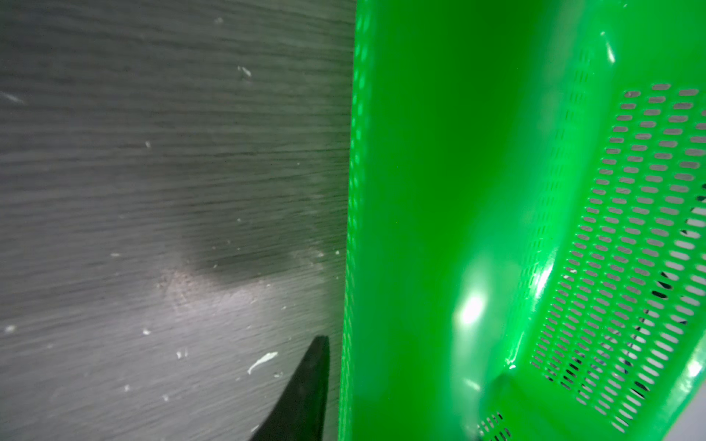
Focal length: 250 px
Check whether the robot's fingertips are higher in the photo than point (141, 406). Yes.
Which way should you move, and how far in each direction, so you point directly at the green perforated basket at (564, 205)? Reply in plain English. To center the green perforated basket on the tool axis, the gripper moves 146 millimetres to the right and 14 millimetres up.
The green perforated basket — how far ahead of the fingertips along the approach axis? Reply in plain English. In the pointing direction, the distance still to close between the jaws and the green perforated basket is 95 millimetres.
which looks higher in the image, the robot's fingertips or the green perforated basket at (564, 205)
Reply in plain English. In the image, the green perforated basket at (564, 205) appears higher than the robot's fingertips.
